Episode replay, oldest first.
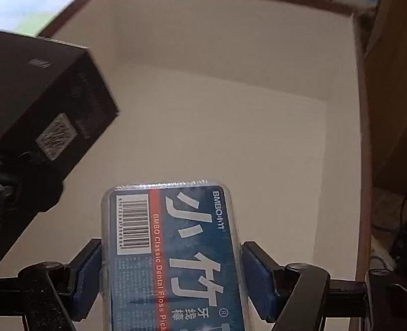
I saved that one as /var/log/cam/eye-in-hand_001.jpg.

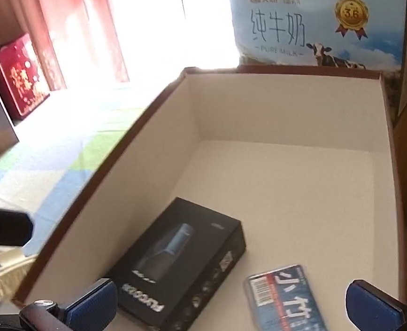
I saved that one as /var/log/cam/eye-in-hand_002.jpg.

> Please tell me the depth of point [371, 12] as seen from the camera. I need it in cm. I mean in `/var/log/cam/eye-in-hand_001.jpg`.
34.5 centimetres
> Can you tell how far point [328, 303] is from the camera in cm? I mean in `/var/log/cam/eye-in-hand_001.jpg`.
8.6 centimetres
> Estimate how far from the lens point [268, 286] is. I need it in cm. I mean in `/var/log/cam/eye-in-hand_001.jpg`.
9.6 centimetres
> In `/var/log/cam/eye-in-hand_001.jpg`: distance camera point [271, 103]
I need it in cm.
37.7 centimetres
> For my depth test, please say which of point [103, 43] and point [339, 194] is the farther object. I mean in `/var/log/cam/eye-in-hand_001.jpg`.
point [103, 43]
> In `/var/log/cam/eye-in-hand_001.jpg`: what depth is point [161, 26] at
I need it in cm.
36.2 centimetres
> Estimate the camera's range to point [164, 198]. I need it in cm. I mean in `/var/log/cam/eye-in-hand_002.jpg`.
40.9 centimetres
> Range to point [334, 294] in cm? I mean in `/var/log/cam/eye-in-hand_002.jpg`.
28.2 centimetres
